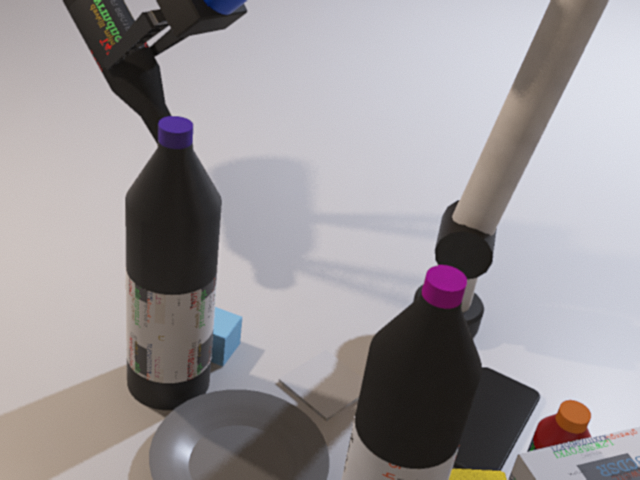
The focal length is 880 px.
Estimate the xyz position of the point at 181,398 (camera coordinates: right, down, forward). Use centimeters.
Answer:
(-14.2, 16.3, 90.4)

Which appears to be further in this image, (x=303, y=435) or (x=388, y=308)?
(x=388, y=308)

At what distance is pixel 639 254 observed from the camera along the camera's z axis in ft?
4.105

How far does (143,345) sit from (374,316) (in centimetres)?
31.7

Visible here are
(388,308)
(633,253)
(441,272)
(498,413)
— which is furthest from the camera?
(633,253)

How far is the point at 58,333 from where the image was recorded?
0.980 metres

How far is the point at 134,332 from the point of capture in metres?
0.862

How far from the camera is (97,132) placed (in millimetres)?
1342

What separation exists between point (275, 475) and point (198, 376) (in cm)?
12.9

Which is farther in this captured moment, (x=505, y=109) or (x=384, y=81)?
(x=384, y=81)

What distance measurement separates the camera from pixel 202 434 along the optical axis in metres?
0.882

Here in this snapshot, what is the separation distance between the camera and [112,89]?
96.7 cm

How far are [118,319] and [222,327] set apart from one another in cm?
13.6

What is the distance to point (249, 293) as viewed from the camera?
42.39 inches

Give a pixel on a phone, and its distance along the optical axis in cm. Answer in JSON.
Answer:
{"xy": [495, 421], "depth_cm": 94.1}

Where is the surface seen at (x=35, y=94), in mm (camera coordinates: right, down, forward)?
(-457, -234, 1414)

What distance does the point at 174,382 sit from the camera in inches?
34.90

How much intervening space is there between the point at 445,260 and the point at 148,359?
1.128 feet
